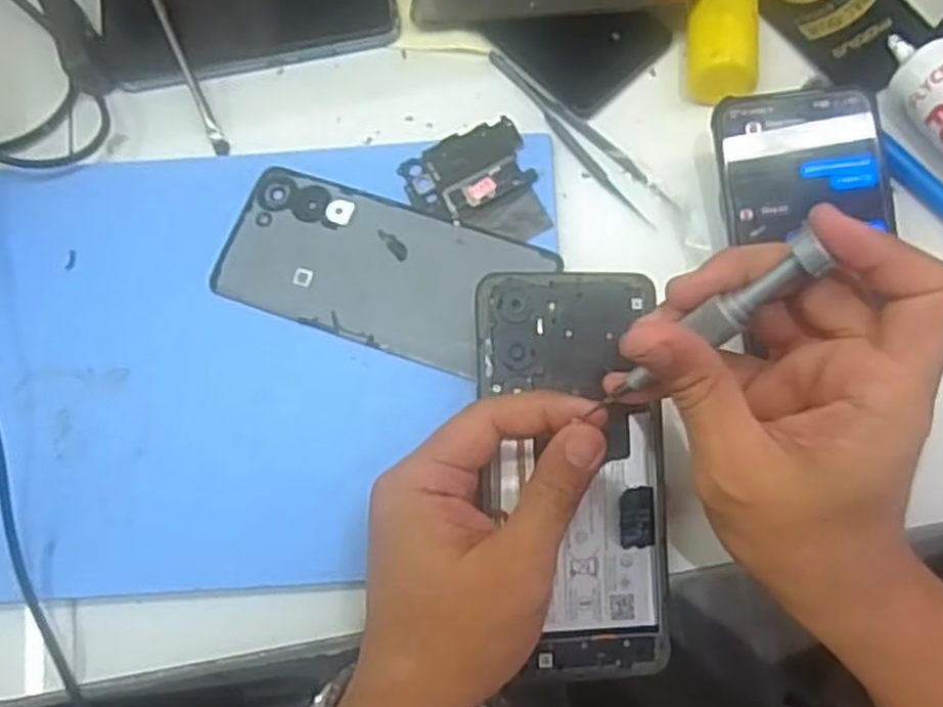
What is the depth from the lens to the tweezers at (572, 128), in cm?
43.2
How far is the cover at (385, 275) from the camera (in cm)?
40.4
